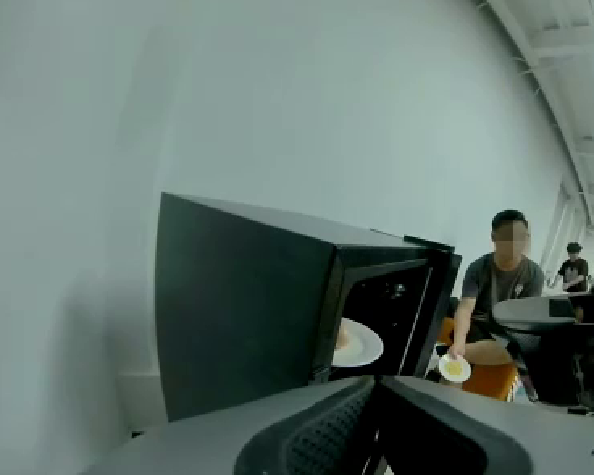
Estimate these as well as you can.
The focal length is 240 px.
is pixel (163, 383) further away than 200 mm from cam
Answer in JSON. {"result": true}
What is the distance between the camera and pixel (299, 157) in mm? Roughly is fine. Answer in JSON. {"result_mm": 950}
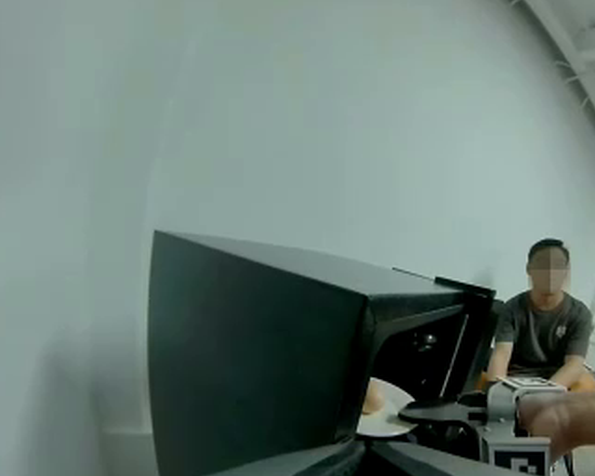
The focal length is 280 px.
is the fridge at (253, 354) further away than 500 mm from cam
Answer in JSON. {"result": false}
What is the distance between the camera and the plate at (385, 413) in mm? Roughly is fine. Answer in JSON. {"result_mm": 285}
